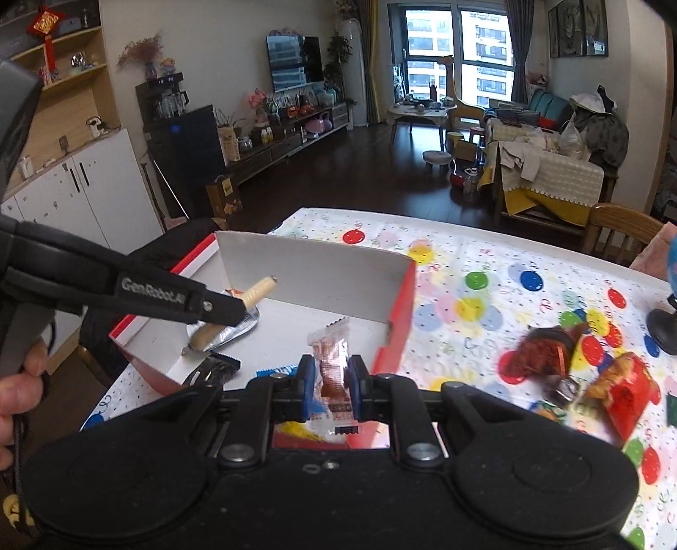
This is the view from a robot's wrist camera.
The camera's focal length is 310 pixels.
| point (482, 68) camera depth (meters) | 3.319 |
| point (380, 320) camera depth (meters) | 0.392 |
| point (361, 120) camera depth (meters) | 4.155 |
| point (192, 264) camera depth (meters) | 0.376 |
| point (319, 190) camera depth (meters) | 2.520 |
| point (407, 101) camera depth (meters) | 3.219 |
